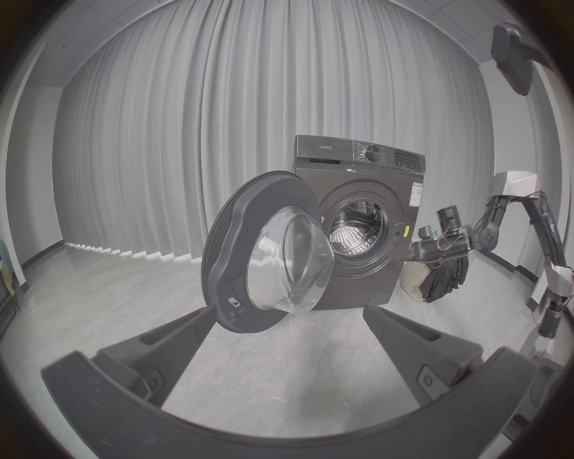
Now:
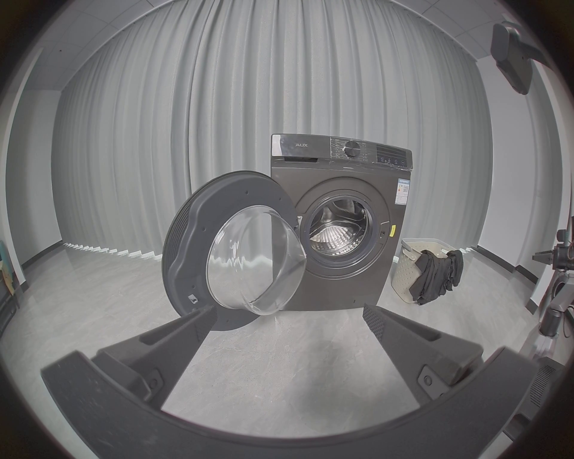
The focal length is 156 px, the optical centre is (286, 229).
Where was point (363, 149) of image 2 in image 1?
[382, 154]
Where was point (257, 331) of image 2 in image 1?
[275, 331]
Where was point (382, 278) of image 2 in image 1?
[395, 277]
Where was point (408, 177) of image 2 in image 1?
[421, 181]
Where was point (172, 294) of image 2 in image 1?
[211, 298]
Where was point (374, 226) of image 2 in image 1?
[389, 226]
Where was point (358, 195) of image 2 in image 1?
[376, 197]
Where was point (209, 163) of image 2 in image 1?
[221, 163]
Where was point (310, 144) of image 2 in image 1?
[334, 147]
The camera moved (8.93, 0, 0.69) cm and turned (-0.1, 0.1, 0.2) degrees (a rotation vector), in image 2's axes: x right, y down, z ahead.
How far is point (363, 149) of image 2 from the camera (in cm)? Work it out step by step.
Match in image 1: (382, 154)
Lens distortion: too large to triangulate
Estimated depth ≈ 51.7 cm
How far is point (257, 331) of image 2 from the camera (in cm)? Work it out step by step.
Match in image 1: (275, 331)
Lens distortion: too large to triangulate
Estimated depth ≈ 67.0 cm
